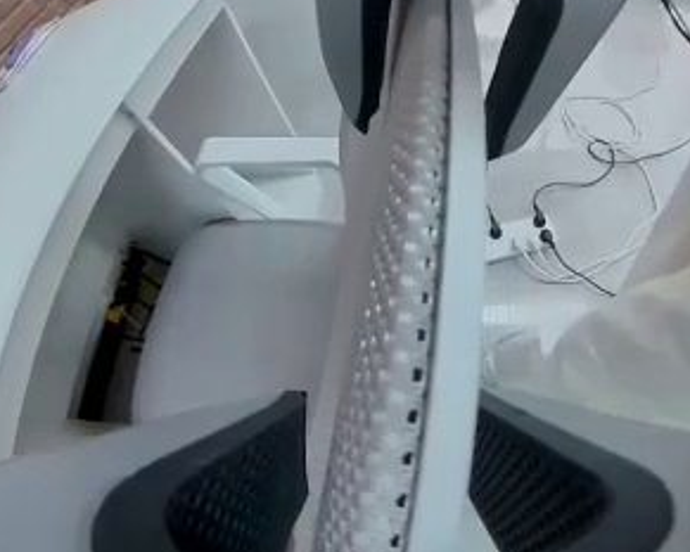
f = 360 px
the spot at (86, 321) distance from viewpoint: 31.8 inches
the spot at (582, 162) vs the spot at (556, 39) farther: the spot at (582, 162)
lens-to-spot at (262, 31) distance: 48.0 inches
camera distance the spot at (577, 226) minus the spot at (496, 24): -13.3 inches
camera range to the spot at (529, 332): 32.1 inches
